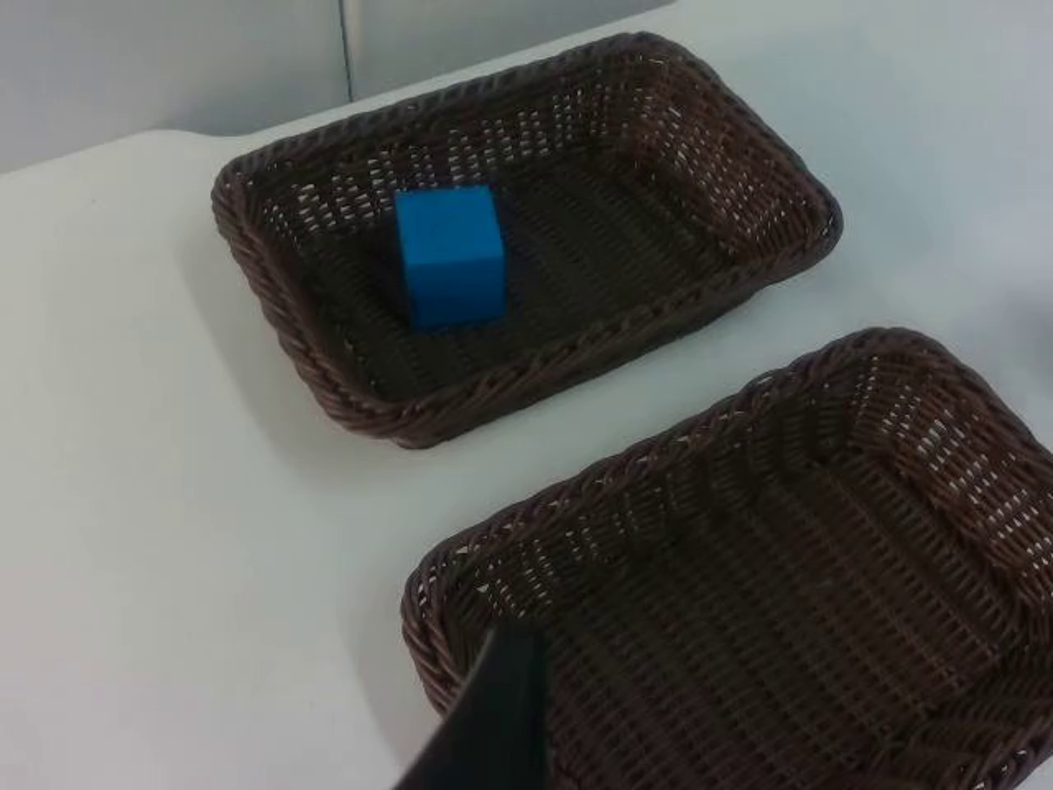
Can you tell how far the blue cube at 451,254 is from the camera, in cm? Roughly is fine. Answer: The blue cube at 451,254 has a depth from the camera of 49 centimetres.
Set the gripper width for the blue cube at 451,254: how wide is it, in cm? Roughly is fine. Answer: The physical width of the blue cube at 451,254 comes out to 5 centimetres.
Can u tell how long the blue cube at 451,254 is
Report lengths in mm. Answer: The real-world length of the blue cube at 451,254 comes to approximately 71 millimetres.
